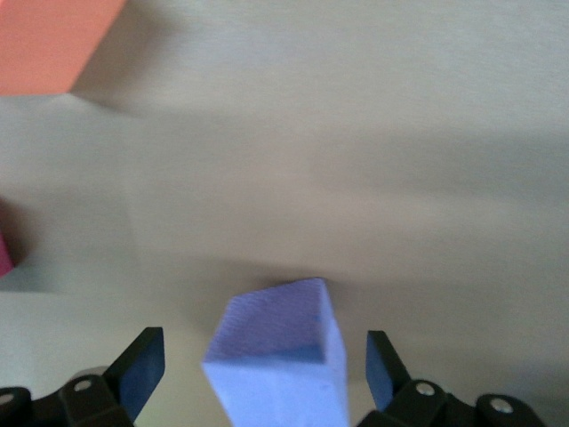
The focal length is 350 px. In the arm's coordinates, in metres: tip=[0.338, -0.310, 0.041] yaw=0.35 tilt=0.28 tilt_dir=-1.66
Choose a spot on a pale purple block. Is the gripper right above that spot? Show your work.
Pale purple block: at (280, 356)
Where the gripper would land: (265, 347)
Offset right in the image ~ 0.008 m
Offset up in the image ~ 0.001 m
Image right, in the arm's axes = (cos(yaw), sin(yaw)) = (cos(0.35), sin(0.35)) = (0.939, 0.343)
Image up, in the arm's axes = (-sin(yaw), cos(yaw)) = (-0.343, 0.939)
Move = offset right * image right + offset up * image up = 0.008 * (0.939, 0.343) + 0.001 * (-0.343, 0.939) = (0.007, 0.004) m
New position = tip + move = (0.338, -0.310) + (0.007, 0.004) = (0.345, -0.306) m
Length of the move = sqrt(0.007**2 + 0.004**2) = 0.008 m
Lined up (within 0.02 m)? 0.008 < 0.02, so yes
